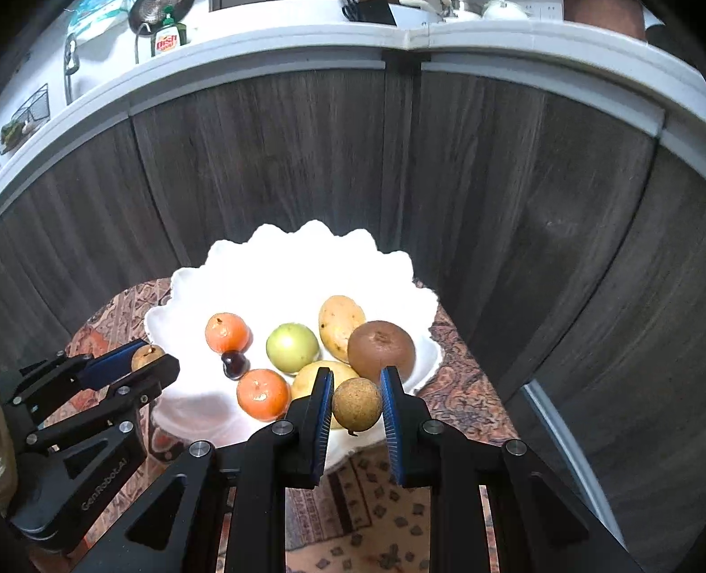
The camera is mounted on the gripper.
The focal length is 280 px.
Camera-to-pixel column 237, row 248 range? Reply in plain English.
Its depth is about 31.7 centimeters.
So how far away from us is pixel column 563, row 443 in this picture? Reply in plain English.
About 22.9 centimeters from the camera.
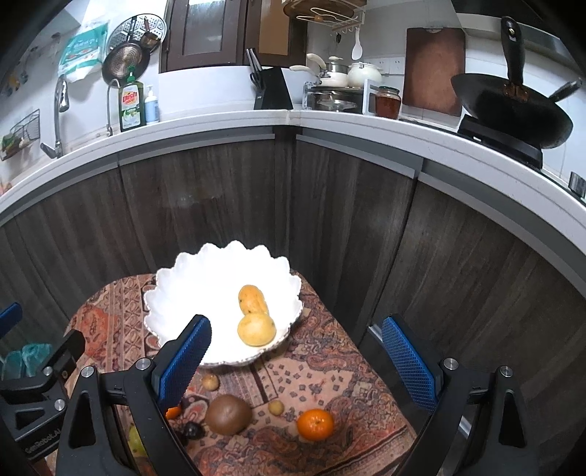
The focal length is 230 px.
Camera-to-pixel column 430, row 404 range? Reply in plain English.
Its depth is about 5.5 centimeters.
So how far away from us is pixel column 186, row 229 in this picture? Reply in plain English.
About 54.7 centimeters from the camera.
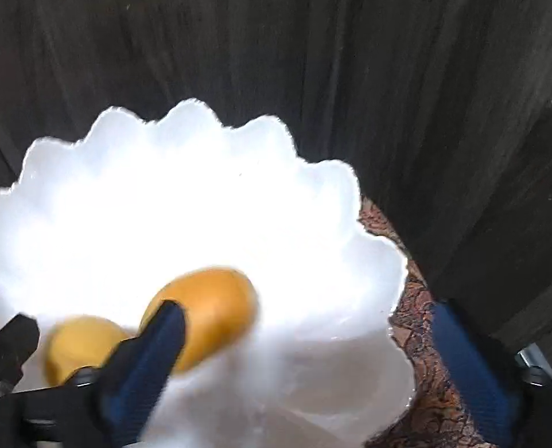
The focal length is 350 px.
Camera-to-pixel column 492, row 368 range? Reply in plain English.
Its depth is about 7.1 centimeters.
So how far away from us is pixel column 378, row 388 in this picture? Reply in plain English.
About 13.8 centimeters from the camera.
